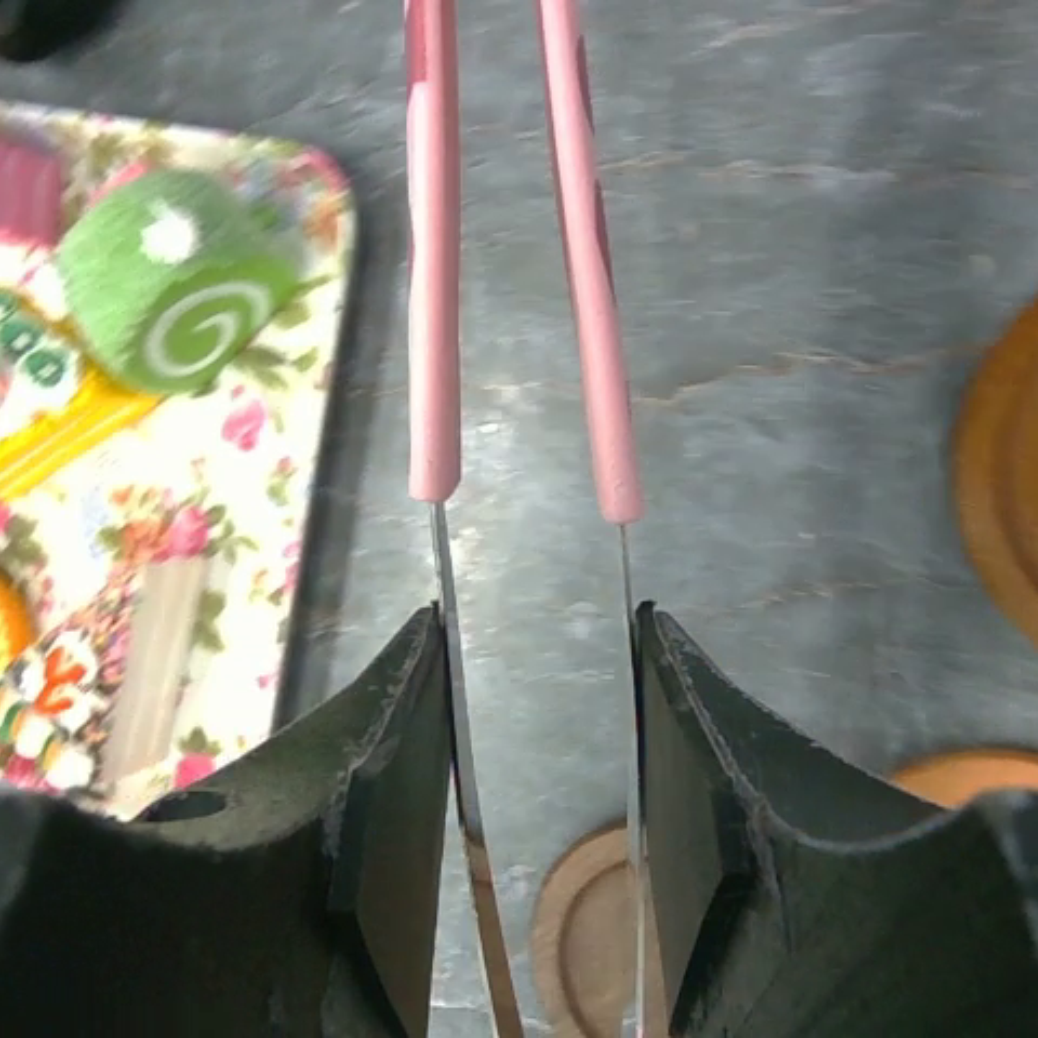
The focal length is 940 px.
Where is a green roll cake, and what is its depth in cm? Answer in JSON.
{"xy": [174, 282], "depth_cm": 23.8}
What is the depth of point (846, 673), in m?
0.240
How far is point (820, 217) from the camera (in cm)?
23.4
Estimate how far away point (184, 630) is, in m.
0.291
